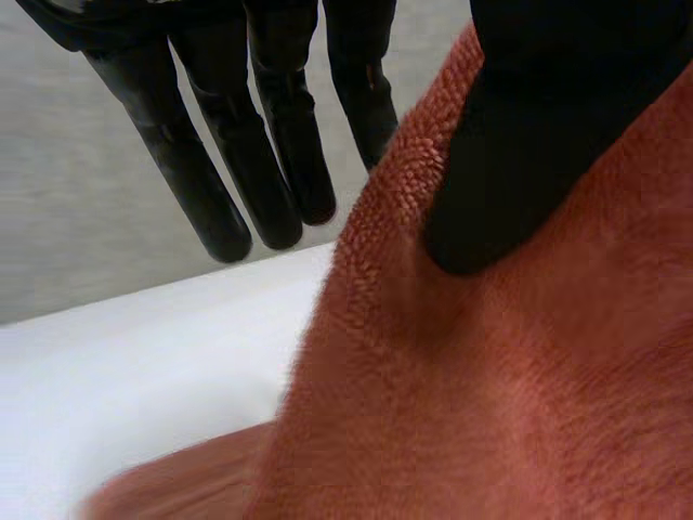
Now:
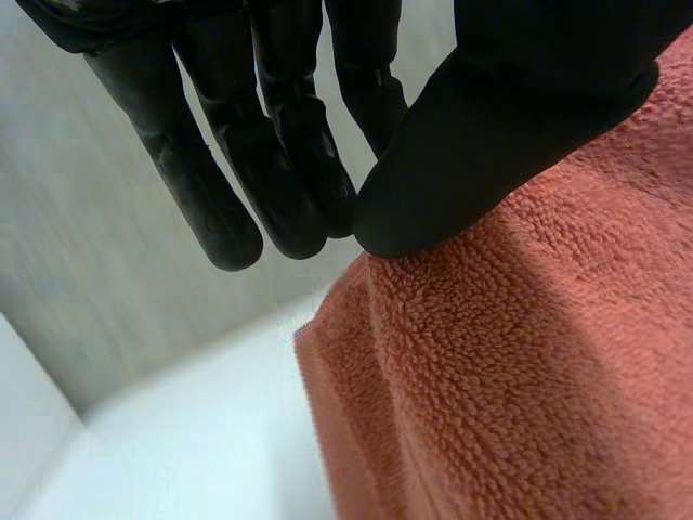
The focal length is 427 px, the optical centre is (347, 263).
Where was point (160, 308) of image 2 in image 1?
out of view
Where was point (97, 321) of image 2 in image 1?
out of view
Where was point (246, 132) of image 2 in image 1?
moved
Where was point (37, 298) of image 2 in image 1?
out of view
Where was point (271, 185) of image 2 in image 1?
moved
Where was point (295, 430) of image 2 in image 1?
out of view
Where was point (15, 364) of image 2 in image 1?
out of view
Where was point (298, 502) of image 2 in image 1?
out of view
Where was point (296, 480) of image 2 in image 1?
out of view
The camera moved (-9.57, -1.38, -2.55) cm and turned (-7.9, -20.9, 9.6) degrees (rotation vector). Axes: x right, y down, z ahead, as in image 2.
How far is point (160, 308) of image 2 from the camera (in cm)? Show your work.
Same point in image 1: out of view, so can't triangulate
Depth: about 59.2 cm
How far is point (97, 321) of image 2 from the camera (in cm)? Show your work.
Same point in image 1: out of view, so can't triangulate
Depth: about 57.7 cm
